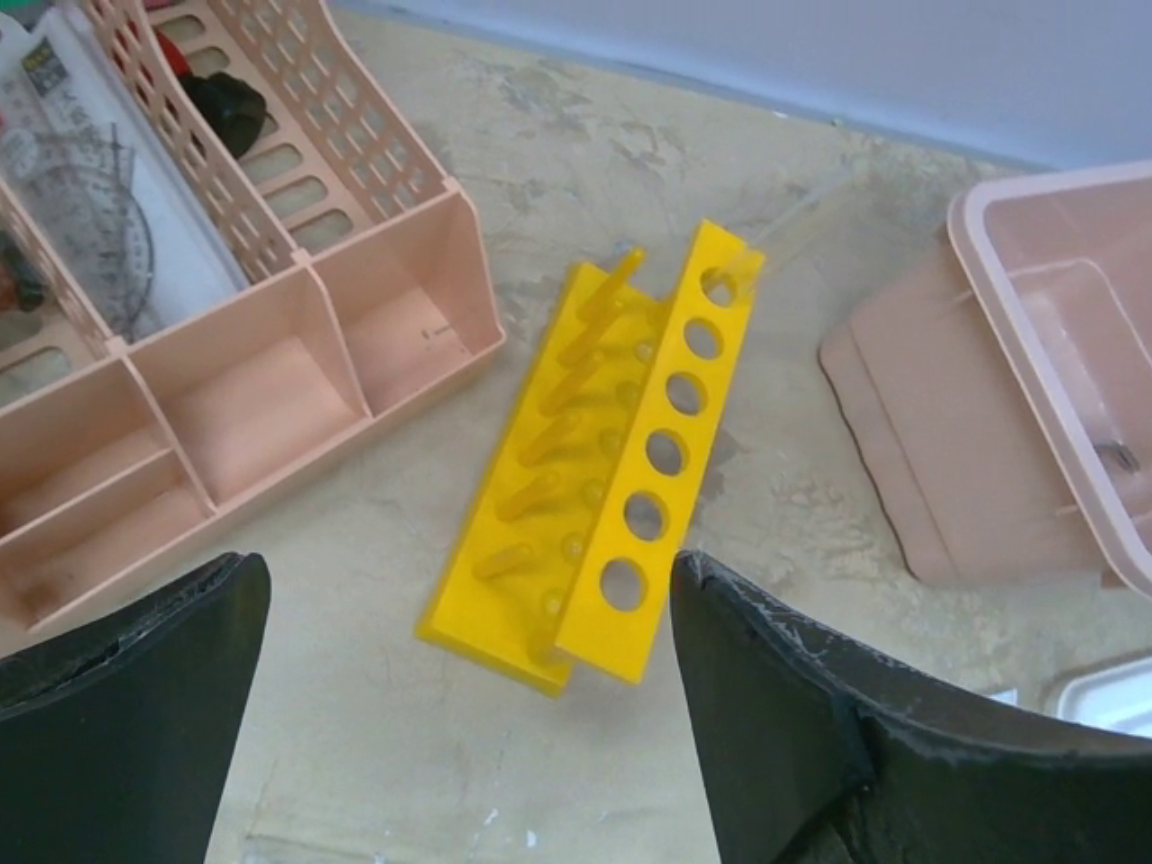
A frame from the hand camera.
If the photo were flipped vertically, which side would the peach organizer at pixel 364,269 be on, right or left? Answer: Left
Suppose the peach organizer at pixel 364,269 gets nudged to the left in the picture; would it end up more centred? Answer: No
